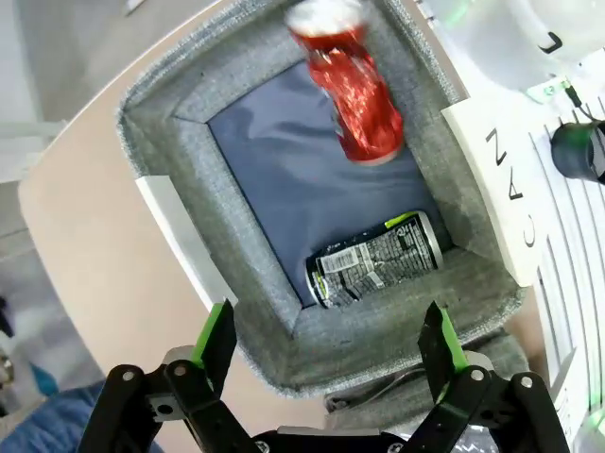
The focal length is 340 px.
The distance from the red can near column 354, row 88 to the CAN basket near column 179, row 95 is 0.163 metres.
The direct distance between point column 395, row 365 and point column 192, row 232 works out to 0.193 metres.
The range from the camera to the red can near column 354, row 88 is 0.222 metres.
